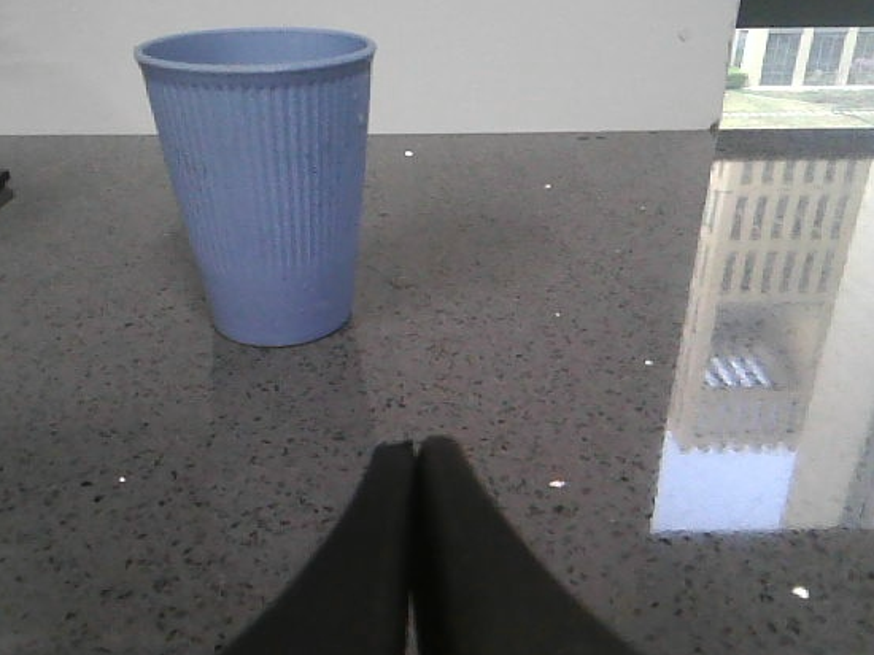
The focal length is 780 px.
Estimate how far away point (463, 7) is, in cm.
52.4
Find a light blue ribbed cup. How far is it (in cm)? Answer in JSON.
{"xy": [261, 108], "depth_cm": 24.5}
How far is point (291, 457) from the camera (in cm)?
23.9
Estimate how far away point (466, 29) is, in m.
0.53
